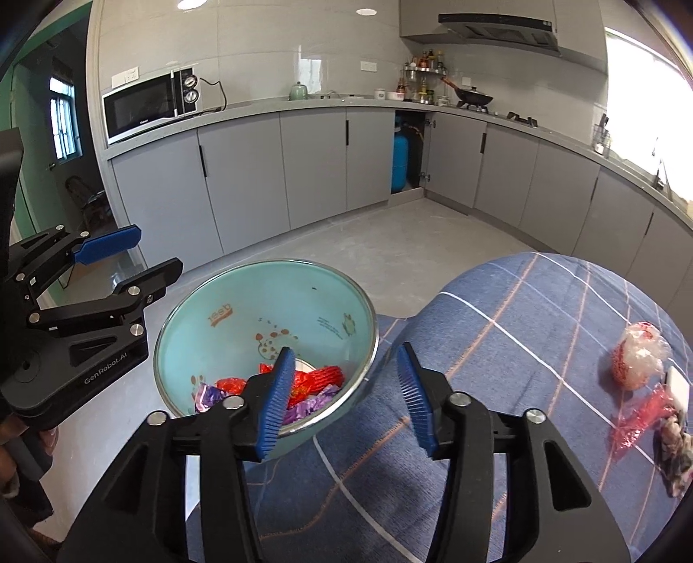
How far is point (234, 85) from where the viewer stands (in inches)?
47.90

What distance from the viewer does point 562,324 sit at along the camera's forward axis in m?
0.209

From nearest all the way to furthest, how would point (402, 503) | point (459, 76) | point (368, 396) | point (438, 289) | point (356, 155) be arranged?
point (402, 503) → point (368, 396) → point (438, 289) → point (356, 155) → point (459, 76)

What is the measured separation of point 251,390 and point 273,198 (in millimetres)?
1305

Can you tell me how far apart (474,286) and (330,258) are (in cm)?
114.2

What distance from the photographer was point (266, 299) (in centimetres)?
34.4

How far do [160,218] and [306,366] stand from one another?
1011mm

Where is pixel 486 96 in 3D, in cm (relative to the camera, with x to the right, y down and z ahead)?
(106.4, -139.8, 141.0)

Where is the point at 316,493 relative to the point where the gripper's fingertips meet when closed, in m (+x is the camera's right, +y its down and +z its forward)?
(-0.018, 0.099, 0.006)

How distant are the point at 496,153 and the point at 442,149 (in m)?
0.444

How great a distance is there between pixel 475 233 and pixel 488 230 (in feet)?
0.496

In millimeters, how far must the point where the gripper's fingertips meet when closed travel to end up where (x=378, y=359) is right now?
100

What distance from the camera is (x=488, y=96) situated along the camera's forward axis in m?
1.403

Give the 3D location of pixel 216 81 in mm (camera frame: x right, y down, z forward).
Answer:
(-762, -1229, 1130)

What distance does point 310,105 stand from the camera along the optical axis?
1065 mm

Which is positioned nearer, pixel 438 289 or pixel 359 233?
pixel 438 289

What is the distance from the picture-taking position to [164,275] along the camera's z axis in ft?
0.452

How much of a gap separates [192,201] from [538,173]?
6.251 ft

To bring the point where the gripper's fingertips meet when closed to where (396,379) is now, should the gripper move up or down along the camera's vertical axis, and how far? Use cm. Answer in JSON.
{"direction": "down", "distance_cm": 2.9}

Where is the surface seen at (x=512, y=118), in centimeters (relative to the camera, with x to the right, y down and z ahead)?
(119.4, -117.5, 132.8)

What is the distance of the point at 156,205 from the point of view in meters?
0.895

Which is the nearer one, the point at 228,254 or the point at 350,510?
the point at 350,510

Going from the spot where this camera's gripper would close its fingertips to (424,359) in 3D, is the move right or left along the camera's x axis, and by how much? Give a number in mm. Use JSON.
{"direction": "right", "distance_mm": 59}

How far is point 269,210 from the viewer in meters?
1.290

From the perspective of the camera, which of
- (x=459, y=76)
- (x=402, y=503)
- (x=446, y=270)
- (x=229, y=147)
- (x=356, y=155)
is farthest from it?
(x=459, y=76)

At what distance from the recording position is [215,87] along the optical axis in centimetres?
115.1

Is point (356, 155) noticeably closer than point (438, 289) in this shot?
No
